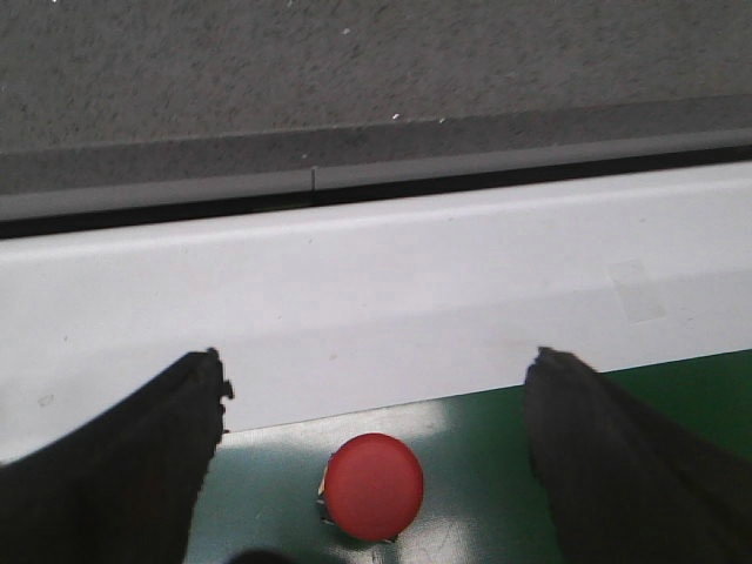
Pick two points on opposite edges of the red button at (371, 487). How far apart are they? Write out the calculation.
Physical size ~ 3.9 cm
Endpoints: (324, 487), (422, 487)
Apparent size = 422 - 324 = 98 px
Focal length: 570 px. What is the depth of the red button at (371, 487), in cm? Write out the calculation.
Distance from the camera = focal length * physical size / apparent size = 570 * 3.9 / 98 = 22.7 cm
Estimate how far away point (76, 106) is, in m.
0.344
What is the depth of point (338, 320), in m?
0.393
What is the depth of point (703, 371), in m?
0.320
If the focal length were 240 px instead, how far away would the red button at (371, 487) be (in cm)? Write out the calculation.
Distance from the camera = focal length * physical size / apparent size = 240 * 3.9 / 98 = 9.6 cm
